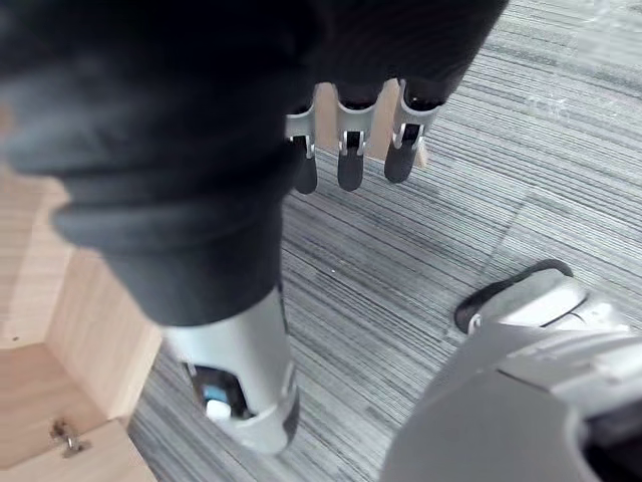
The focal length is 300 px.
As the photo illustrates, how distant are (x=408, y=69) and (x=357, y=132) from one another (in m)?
0.08

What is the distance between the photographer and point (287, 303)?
2.242ft

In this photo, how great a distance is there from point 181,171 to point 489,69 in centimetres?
64.9

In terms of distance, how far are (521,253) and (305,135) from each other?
51.3 centimetres

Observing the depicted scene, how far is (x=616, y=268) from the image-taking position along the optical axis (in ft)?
1.49

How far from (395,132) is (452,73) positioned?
66mm

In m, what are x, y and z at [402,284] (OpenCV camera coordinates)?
(0.174, 0.061, 0.580)

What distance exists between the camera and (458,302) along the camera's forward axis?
0.54m

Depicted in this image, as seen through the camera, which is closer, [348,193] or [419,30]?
[419,30]

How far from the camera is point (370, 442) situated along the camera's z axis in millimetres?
602

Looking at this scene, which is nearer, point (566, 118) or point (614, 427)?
point (614, 427)

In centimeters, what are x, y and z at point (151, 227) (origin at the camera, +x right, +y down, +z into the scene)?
(-2.8, -0.4, 5.4)

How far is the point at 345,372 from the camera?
0.62m

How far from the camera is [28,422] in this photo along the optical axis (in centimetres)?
69.5

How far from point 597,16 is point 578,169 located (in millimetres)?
247

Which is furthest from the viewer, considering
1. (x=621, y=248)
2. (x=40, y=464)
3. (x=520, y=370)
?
(x=40, y=464)

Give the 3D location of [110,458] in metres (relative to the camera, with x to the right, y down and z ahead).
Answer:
(-0.478, 0.489, 0.717)

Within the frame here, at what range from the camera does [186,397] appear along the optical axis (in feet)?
2.65

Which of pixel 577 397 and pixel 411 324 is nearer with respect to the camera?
pixel 577 397

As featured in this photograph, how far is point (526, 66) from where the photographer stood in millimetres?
501

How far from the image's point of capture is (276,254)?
69 mm

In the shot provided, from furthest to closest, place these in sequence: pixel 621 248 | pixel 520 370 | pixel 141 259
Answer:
pixel 621 248
pixel 520 370
pixel 141 259

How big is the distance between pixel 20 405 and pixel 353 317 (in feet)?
2.73
